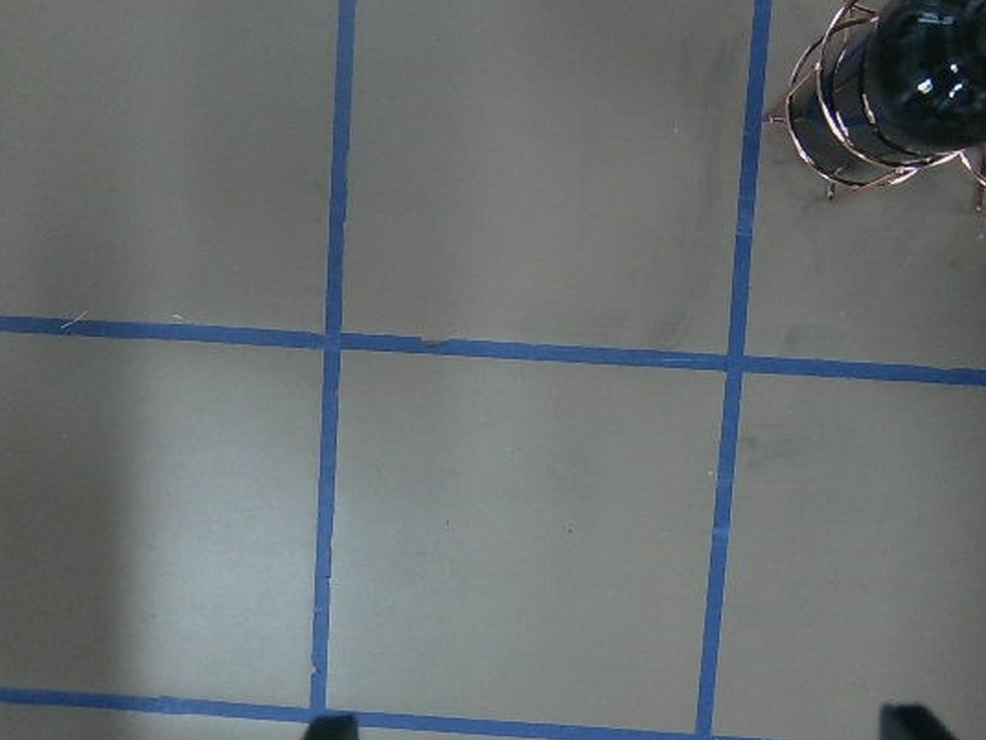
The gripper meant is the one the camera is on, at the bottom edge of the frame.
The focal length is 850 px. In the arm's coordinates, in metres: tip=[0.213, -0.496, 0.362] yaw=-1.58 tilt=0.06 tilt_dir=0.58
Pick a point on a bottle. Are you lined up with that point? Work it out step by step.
Bottle: pixel (951, 56)
Going straight down, the gripper lands at: (593, 484)
Error right in the picture ≈ 0.135 m
Error up in the picture ≈ 0.185 m
Picture right, in the arm's axes = (cos(yaw), sin(yaw)) = (cos(-1.58), sin(-1.58)) = (-0.009, -1.000)
Picture up, in the arm's axes = (-sin(yaw), cos(yaw)) = (1.000, -0.009)
Move = error right × picture right + error up × picture up = 0.135 × (-0.009, -1.000) + 0.185 × (1.000, -0.009) = (0.184, -0.137) m
Goal = tip + move = (0.213, -0.496) + (0.184, -0.137) = (0.397, -0.633) m
Length of the move = √(0.184² + (-0.137)²) = 0.229 m
Lined up (within 0.02 m)? 0.229 ≥ 0.02, so no
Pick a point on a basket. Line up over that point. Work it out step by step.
Basket: pixel (850, 138)
Going straight down, the gripper lands at: (593, 484)
Error right in the picture ≈ 0.119 m
Error up in the picture ≈ 0.174 m
Picture right, in the arm's axes = (cos(yaw), sin(yaw)) = (cos(-1.58), sin(-1.58)) = (-0.009, -1.000)
Picture up, in the arm's axes = (-sin(yaw), cos(yaw)) = (1.000, -0.009)
Move = error right × picture right + error up × picture up = 0.119 × (-0.009, -1.000) + 0.174 × (1.000, -0.009) = (0.173, -0.121) m
Goal = tip + move = (0.213, -0.496) + (0.173, -0.121) = (0.386, -0.617) m
Length of the move = √(0.173² + (-0.121)²) = 0.211 m
Lined up already (within 0.02 m)? 0.211 ≥ 0.02, so no
